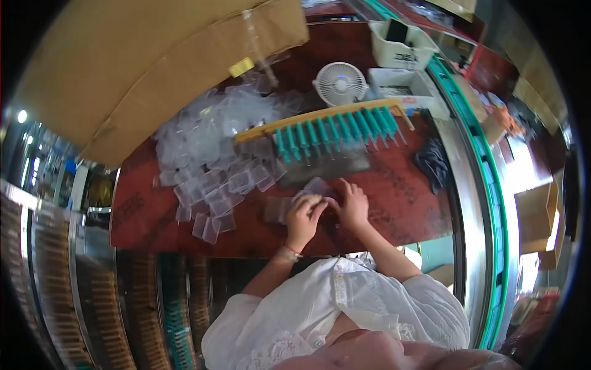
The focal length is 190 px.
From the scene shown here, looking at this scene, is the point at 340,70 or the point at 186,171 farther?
the point at 186,171

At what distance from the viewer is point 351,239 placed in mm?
496

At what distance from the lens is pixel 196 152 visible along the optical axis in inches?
21.93

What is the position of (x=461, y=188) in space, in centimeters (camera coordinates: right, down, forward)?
(58.4, -1.3, 44.1)

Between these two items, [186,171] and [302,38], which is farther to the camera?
[186,171]

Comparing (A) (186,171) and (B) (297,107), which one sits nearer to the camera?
(A) (186,171)

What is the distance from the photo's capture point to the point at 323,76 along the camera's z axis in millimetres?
504

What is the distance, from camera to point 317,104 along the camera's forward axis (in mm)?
685

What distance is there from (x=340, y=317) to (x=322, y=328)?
35 millimetres

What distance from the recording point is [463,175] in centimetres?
44.4

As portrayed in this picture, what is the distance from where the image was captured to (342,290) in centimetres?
26.9

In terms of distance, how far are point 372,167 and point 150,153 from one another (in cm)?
74.8

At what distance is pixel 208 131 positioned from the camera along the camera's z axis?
1.732ft

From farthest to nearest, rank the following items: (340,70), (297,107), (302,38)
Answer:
(297,107), (340,70), (302,38)

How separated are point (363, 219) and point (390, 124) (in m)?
0.26

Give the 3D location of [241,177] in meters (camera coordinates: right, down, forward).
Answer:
(-0.152, -0.050, 0.608)

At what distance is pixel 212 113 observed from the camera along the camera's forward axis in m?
0.51

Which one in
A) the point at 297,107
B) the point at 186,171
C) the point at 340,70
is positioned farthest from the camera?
the point at 297,107

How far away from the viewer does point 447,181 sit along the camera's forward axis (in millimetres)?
466

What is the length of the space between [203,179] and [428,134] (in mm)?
835

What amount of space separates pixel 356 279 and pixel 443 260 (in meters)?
1.52

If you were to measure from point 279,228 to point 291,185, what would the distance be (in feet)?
0.45

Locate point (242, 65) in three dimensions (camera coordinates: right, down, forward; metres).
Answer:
(-0.101, -0.283, 0.345)
